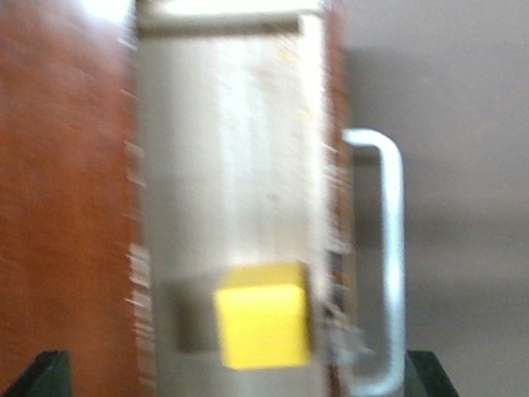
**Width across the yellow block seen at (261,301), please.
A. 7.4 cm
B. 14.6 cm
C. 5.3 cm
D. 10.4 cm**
C

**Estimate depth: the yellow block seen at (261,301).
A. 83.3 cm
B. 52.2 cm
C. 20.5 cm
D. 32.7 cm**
D

